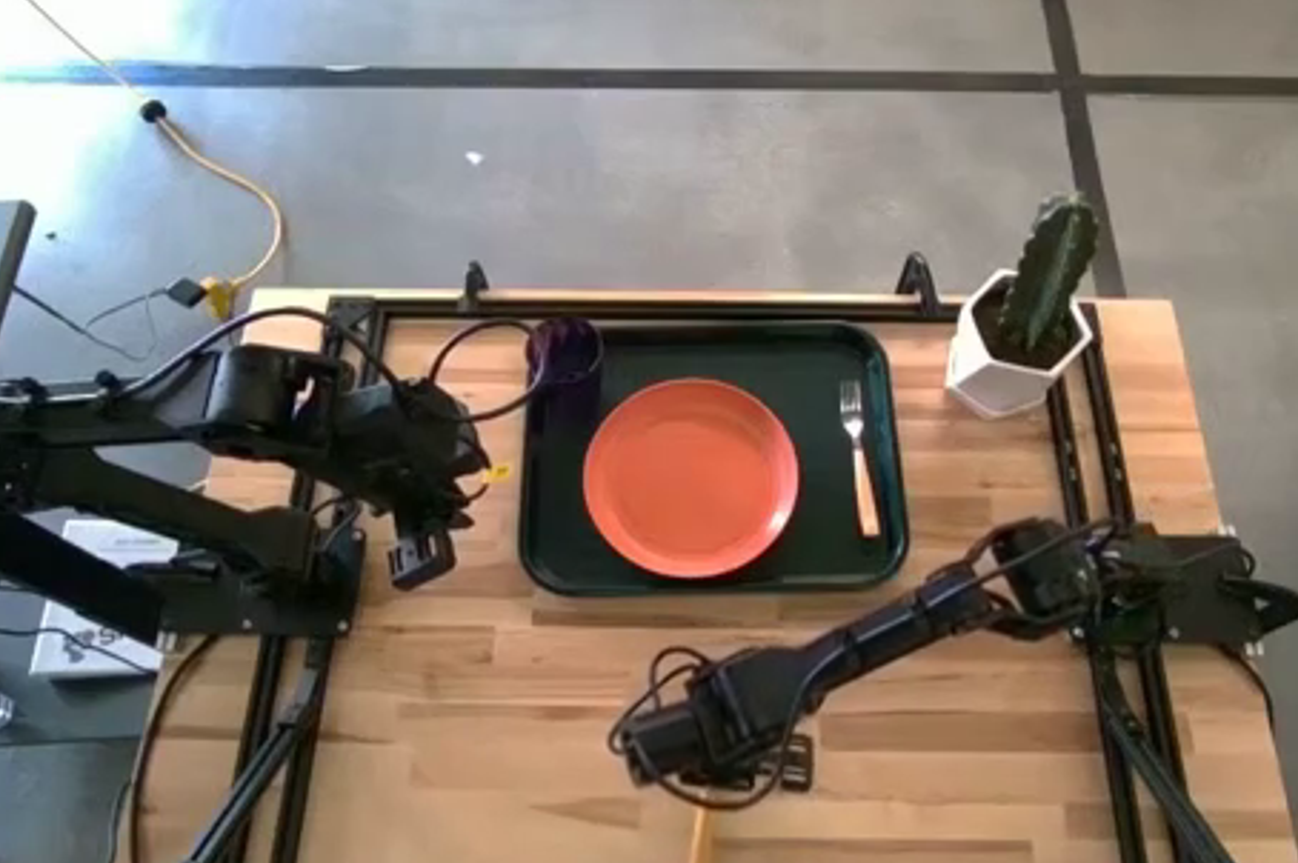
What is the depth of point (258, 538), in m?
0.892
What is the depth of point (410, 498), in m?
0.755
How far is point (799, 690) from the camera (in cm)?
72.8
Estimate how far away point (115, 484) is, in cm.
78.0
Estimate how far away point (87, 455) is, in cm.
76.0
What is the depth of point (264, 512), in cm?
90.3
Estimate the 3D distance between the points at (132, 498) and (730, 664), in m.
0.537
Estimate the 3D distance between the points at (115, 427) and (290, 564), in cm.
29.8
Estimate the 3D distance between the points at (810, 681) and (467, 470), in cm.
32.6
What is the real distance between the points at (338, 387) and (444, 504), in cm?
15.6
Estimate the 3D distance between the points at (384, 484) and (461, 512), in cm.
10.5
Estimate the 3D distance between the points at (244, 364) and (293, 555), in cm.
34.2
